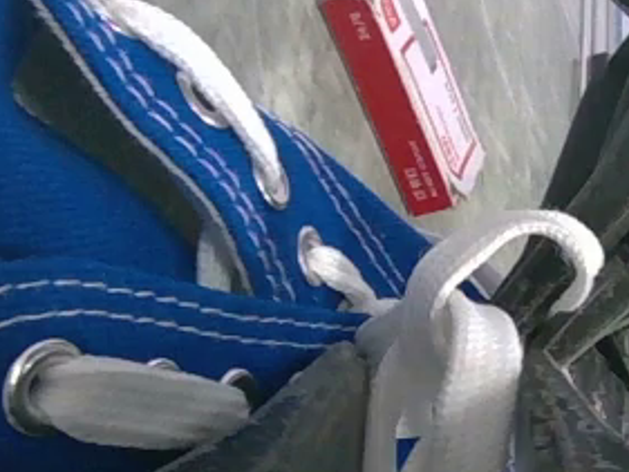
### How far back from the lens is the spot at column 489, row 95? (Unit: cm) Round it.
About 38 centimeters

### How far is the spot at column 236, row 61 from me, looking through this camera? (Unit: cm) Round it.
About 22 centimeters

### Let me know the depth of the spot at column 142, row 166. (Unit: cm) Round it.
About 12 centimeters

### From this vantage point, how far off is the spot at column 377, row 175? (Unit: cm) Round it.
About 27 centimeters

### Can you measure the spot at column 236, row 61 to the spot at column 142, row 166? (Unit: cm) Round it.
About 11 centimeters

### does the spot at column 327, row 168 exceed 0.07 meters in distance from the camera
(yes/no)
Yes

